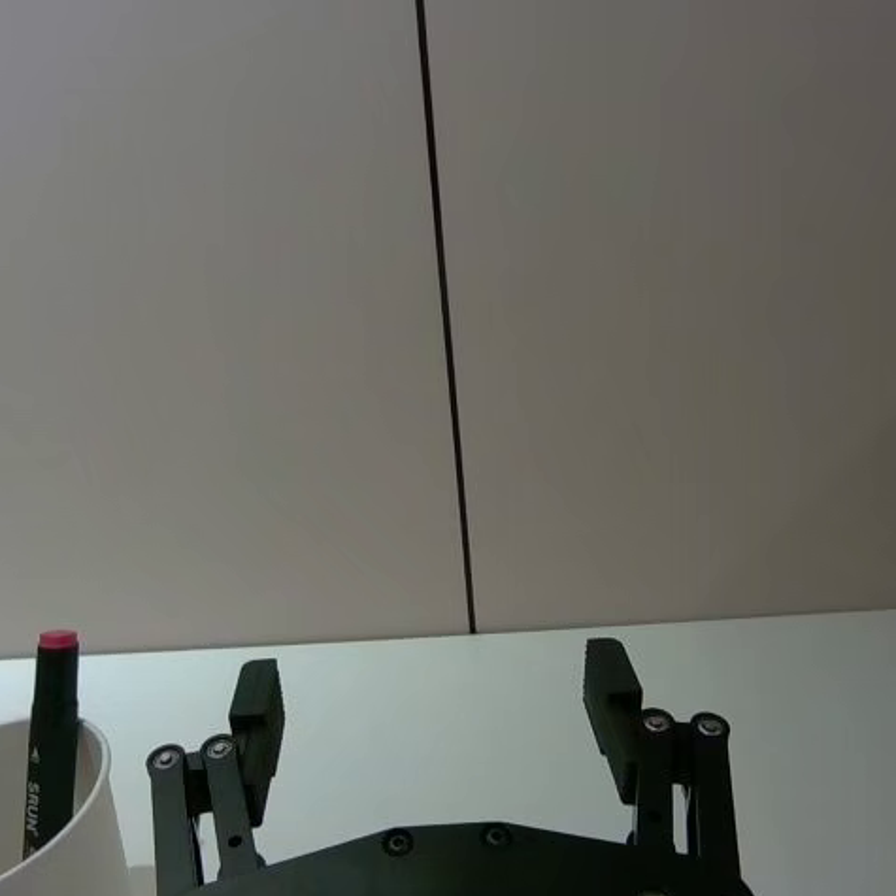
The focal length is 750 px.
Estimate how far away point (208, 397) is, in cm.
45.7
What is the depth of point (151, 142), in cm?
39.9
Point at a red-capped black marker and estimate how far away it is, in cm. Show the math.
Pixel: (55, 708)
Opposite edges: (28, 742), (75, 745)
Size in the image = √((75 - 28)² + (745 - 742)²) = 47 px
Real size ≈ 1.7 cm
Depth = focal length · real size / size in the image = 750 · 1.7 / 47 = 27.1 cm
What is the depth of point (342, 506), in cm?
48.3
